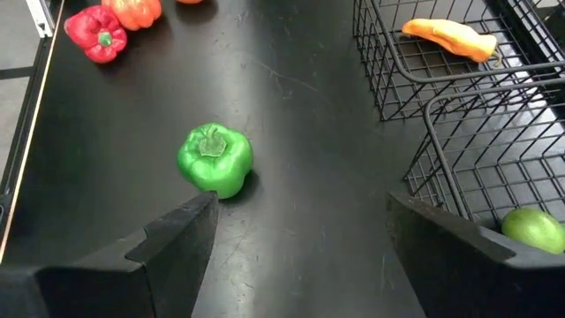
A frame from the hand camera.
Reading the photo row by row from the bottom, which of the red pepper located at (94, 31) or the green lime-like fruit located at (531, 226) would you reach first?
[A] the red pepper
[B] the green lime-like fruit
B
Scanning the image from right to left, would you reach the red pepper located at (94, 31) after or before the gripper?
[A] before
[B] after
B
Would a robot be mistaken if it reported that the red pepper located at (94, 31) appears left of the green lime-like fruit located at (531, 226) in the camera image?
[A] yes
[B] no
B
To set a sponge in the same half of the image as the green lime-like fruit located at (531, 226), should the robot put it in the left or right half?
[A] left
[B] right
B
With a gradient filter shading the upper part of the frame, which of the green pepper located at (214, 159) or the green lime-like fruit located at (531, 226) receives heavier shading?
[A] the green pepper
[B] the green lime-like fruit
A
